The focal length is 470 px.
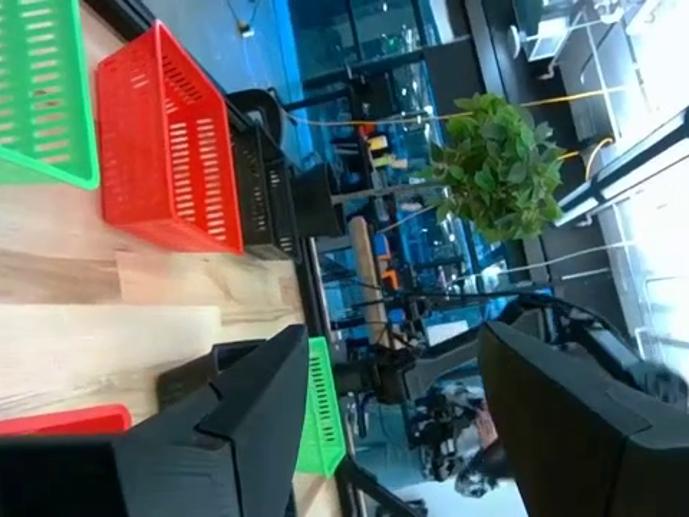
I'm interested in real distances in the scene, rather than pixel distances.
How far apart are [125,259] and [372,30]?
4.359 m

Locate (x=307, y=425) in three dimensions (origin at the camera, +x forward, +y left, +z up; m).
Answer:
(0.511, 0.040, -0.185)

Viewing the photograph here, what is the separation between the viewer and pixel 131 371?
0.310 meters

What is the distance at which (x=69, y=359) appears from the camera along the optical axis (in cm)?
25.9

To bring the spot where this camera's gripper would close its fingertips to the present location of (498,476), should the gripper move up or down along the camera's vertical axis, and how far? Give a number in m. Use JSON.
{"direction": "down", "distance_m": 0.253}

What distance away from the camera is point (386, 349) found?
2.616ft

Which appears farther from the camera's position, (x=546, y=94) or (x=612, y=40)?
(x=546, y=94)

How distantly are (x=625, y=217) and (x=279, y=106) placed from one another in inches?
154.05

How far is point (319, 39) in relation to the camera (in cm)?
424.4

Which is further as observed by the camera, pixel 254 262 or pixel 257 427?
pixel 254 262

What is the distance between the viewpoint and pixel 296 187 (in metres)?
0.711

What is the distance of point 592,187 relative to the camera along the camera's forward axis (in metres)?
3.568

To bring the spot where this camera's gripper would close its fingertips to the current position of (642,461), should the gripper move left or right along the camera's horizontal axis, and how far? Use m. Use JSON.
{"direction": "right", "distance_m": 0.023}

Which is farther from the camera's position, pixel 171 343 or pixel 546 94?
pixel 546 94

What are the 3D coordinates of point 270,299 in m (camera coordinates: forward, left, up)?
(0.627, 0.099, -0.055)

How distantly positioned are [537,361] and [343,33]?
15.104 ft

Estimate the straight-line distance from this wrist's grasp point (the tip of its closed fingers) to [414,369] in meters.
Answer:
0.668

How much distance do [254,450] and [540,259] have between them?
4428mm

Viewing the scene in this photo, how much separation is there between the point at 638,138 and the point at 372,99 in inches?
84.28

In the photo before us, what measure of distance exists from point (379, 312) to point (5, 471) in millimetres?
2173

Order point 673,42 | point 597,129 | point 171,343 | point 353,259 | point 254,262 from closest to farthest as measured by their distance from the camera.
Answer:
point 171,343 → point 254,262 → point 353,259 → point 673,42 → point 597,129

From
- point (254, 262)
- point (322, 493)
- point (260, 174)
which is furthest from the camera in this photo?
point (322, 493)

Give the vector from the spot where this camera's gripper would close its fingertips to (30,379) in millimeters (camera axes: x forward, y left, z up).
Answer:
(122, 168, -40)

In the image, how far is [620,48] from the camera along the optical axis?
3.355m

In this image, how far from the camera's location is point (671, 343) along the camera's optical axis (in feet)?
11.618

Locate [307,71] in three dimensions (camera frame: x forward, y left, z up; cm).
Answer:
(427.2, 33.4, 171.4)

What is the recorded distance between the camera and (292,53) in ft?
14.078
